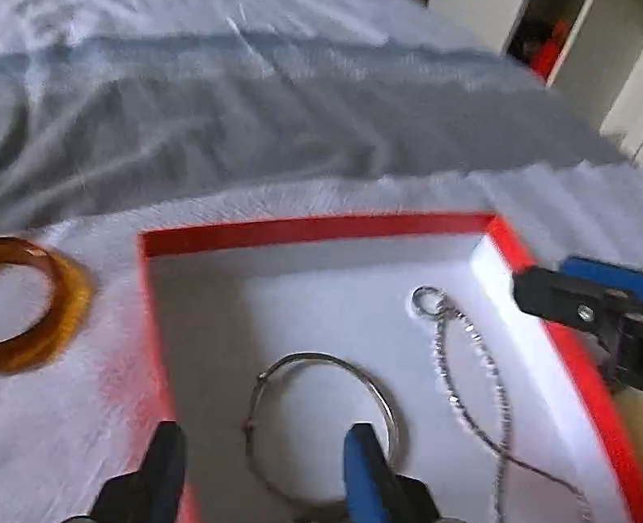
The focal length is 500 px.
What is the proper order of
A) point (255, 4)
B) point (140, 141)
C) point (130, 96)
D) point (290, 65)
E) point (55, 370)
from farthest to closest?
point (255, 4), point (290, 65), point (130, 96), point (140, 141), point (55, 370)

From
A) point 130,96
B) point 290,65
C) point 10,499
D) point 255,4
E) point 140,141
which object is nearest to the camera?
point 10,499

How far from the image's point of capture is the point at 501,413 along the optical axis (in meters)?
0.24

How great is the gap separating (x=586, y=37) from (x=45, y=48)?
148.1 cm

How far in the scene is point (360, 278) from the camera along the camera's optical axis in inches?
10.55

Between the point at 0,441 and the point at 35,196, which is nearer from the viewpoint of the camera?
the point at 0,441

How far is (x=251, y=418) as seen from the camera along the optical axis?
0.646 feet

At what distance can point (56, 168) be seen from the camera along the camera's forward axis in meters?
0.27

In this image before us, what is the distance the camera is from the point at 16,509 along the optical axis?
140mm

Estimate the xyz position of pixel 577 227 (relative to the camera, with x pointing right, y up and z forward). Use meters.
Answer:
(0.217, 0.033, 0.382)

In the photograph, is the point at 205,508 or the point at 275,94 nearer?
the point at 205,508

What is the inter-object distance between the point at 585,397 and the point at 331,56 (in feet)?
1.33

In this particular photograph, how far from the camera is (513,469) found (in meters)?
0.22

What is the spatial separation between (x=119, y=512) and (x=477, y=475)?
18.3 centimetres

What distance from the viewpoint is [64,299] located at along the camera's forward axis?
0.682 feet

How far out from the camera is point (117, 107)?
32.8 centimetres

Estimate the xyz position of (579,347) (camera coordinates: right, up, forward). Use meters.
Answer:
(0.136, -0.041, 0.233)

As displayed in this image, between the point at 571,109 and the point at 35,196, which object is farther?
the point at 571,109

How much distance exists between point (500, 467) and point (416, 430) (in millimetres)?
48

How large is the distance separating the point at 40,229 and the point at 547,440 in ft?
0.96

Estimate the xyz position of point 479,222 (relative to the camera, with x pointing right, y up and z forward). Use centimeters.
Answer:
(9.3, 2.4, 28.2)

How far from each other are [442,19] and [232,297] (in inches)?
28.62

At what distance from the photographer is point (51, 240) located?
0.23m
